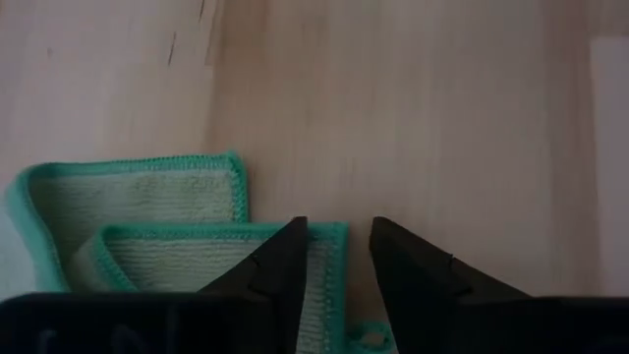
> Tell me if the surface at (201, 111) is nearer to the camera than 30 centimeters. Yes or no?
Yes.
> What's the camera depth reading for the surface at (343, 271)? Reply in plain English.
The surface at (343, 271) has a depth from the camera of 10.0 centimeters.
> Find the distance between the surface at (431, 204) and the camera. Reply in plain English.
The surface at (431, 204) is at a depth of 10.2 centimeters.
